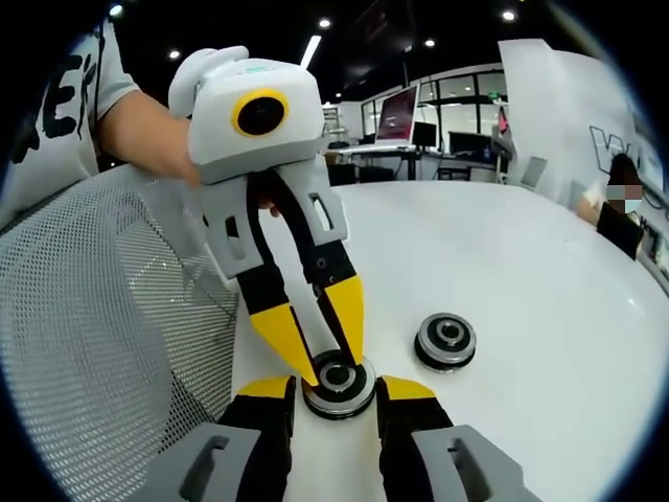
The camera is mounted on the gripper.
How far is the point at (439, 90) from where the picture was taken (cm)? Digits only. 264.4
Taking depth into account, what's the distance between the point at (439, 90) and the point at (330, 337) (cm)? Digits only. 442.8
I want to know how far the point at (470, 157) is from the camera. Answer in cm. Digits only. 182.1
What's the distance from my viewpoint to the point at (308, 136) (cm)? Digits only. 9.0
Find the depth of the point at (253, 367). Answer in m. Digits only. 0.138
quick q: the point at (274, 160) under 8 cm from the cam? no
